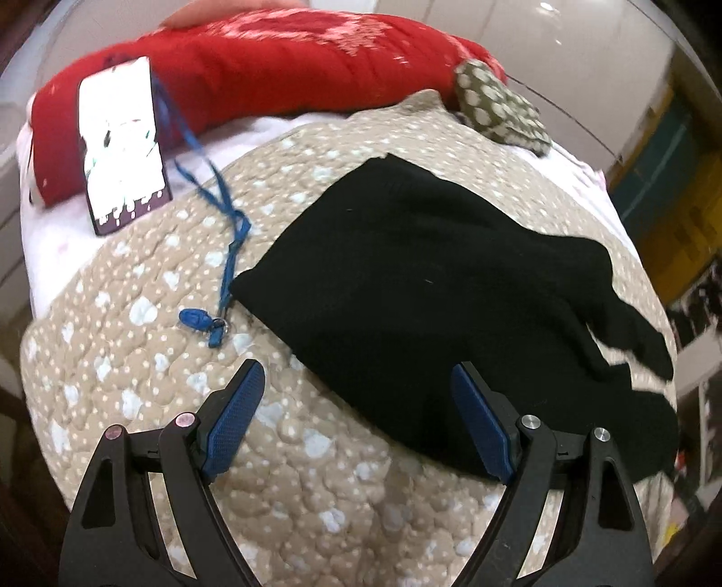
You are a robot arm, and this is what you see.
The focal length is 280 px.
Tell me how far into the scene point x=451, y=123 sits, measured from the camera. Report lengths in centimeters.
About 46.7 cm.
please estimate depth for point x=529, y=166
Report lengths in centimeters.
About 47.9 cm.
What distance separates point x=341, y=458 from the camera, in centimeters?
About 11.7 cm.
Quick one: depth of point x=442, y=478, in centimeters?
About 12.1 cm.
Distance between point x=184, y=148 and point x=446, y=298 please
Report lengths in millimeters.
About 309 mm.
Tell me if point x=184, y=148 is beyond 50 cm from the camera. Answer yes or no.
No.
